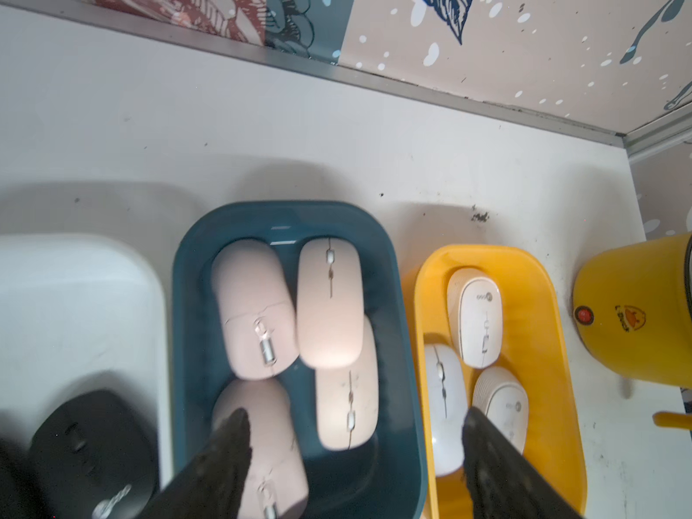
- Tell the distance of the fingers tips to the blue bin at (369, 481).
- It measures 0.214m.
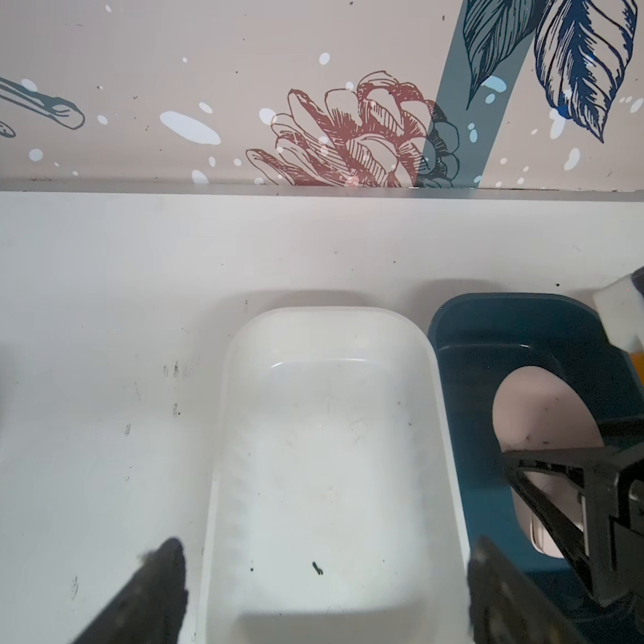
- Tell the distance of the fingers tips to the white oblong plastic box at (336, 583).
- It measures 0.221m.
